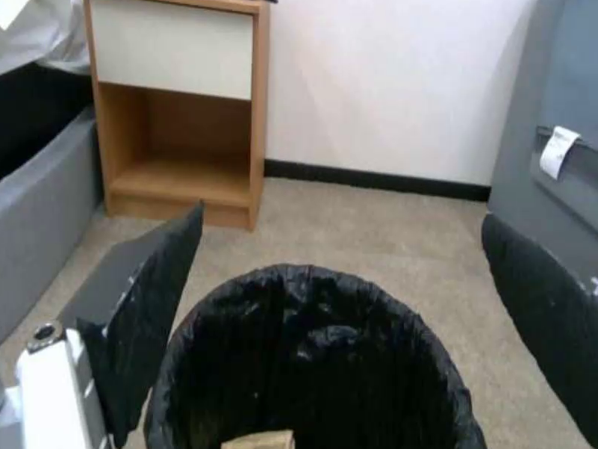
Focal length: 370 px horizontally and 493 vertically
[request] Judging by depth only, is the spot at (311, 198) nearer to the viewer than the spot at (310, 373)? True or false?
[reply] false
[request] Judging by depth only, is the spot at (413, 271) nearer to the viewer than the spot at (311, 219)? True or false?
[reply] true
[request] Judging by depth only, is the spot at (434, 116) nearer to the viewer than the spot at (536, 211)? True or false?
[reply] false
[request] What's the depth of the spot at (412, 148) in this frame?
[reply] 128.5cm
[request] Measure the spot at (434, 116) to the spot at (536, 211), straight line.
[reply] 40.4cm
